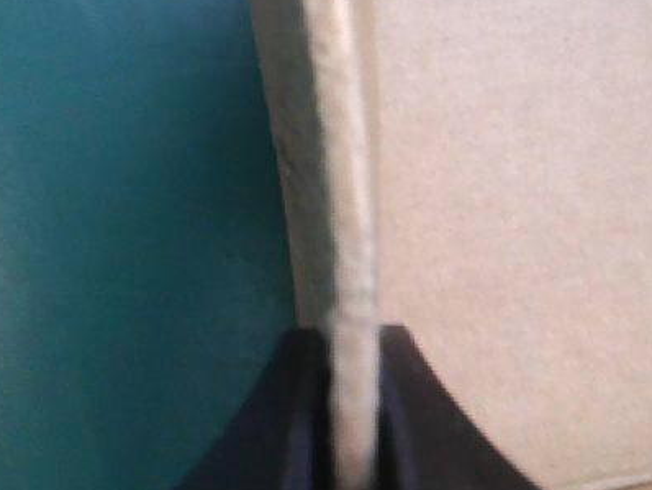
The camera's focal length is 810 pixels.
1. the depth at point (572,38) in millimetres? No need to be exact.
176 mm.
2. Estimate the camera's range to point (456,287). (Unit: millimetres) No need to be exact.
189 mm.
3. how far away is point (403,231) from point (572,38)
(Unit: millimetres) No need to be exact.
57 mm.
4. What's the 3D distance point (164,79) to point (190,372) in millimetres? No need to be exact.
67 mm.
